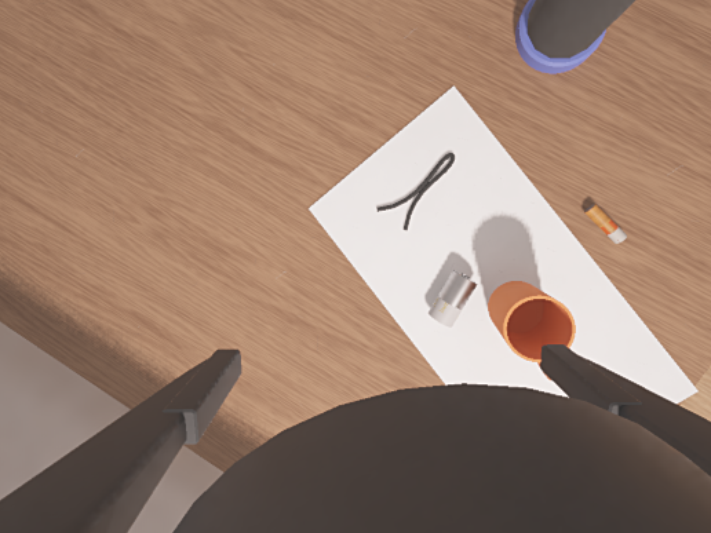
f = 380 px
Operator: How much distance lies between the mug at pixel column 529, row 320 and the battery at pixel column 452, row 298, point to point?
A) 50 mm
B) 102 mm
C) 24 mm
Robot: B)
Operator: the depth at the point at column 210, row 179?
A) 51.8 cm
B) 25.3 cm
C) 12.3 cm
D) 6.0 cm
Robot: A)
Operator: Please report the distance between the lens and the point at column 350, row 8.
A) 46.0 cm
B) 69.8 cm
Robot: A)
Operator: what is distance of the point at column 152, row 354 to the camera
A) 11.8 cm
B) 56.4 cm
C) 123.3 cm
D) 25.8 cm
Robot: B)
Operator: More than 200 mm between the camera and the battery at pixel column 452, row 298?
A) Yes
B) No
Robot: A)
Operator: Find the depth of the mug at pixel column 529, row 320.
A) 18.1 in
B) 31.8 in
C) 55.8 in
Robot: A)
